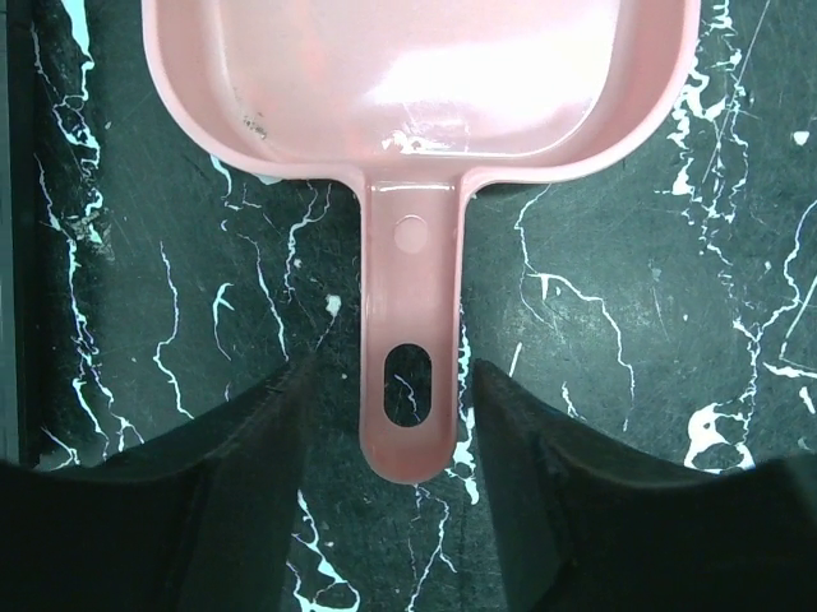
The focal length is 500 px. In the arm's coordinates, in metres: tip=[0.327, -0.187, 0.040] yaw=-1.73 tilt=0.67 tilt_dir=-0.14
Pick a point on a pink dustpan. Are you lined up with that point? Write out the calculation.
Pink dustpan: pixel (418, 102)
Going straight down, the gripper lands at: (395, 348)
Error right in the image ≈ 0.008 m
Error up in the image ≈ 0.079 m
Image right, in the arm's axes = (cos(yaw), sin(yaw)) = (cos(-1.73), sin(-1.73)) = (-0.159, -0.987)
Image up, in the arm's axes = (-sin(yaw), cos(yaw)) = (0.987, -0.159)
Move = error right · image right + error up · image up = 0.008 · (-0.159, -0.987) + 0.079 · (0.987, -0.159) = (0.077, -0.020) m
New position = tip + move = (0.327, -0.187) + (0.077, -0.020) = (0.404, -0.207) m
Distance to move = √(0.077² + (-0.020)²) = 0.080 m
Lined up (within 0.02 m)? 0.080 ≥ 0.02, so no
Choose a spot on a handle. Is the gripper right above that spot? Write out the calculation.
Handle: pixel (412, 222)
Going straight down, the gripper lands at: (395, 348)
Error right in the image ≈ 0.006 m
Error up in the image ≈ 0.044 m
Image right, in the arm's axes = (cos(yaw), sin(yaw)) = (cos(-1.73), sin(-1.73)) = (-0.159, -0.987)
Image up, in the arm's axes = (-sin(yaw), cos(yaw)) = (0.987, -0.159)
Move = error right · image right + error up · image up = 0.006 · (-0.159, -0.987) + 0.044 · (0.987, -0.159) = (0.042, -0.013) m
New position = tip + move = (0.327, -0.187) + (0.042, -0.013) = (0.369, -0.200) m
Distance to move = √(0.042² + (-0.013)²) = 0.044 m
Lined up (within 0.02 m)? 0.044 ≥ 0.02, so no
